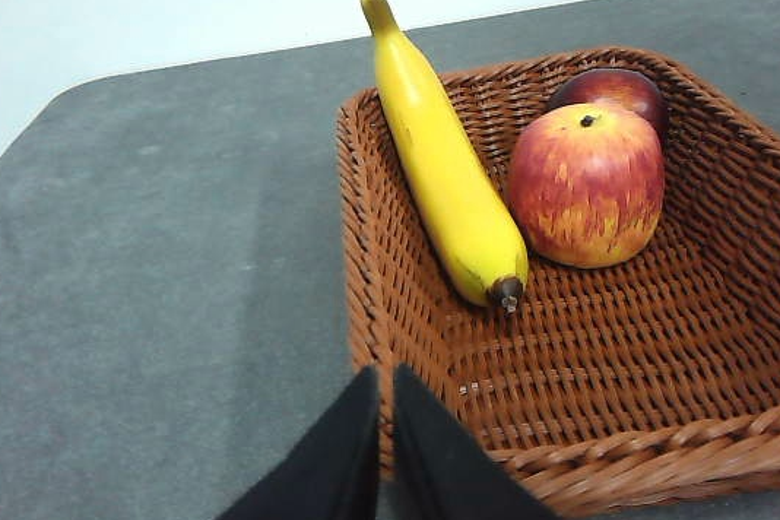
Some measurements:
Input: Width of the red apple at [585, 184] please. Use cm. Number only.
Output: 6.8
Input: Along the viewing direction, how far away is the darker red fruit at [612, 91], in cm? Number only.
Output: 33.1
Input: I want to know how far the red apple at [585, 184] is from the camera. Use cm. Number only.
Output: 28.1
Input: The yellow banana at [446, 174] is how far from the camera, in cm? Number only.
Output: 32.2
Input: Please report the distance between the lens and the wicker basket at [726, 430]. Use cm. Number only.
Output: 17.6
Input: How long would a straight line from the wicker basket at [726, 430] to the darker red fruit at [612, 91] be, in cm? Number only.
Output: 19.8
